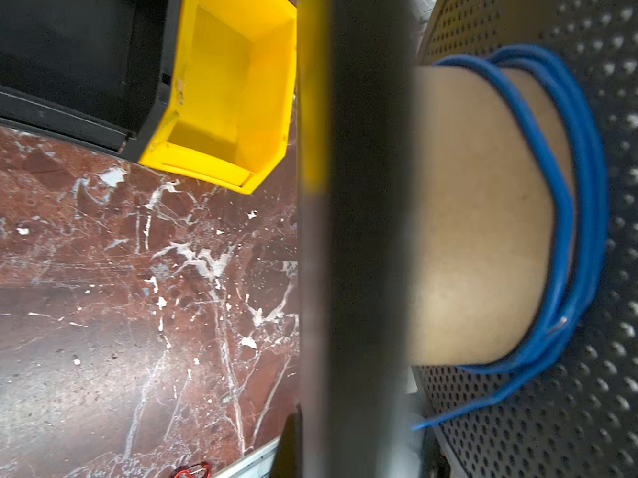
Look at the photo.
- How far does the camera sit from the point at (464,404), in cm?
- About 10.2 centimeters.
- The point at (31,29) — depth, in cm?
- Looks like 24.3 centimeters.
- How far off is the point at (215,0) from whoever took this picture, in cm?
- 32.5 centimeters.
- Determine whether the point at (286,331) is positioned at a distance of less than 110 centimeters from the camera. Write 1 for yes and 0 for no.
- 1
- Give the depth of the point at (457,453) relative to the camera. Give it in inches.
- It's about 4.3 inches away.
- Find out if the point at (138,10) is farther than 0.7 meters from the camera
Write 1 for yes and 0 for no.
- 0
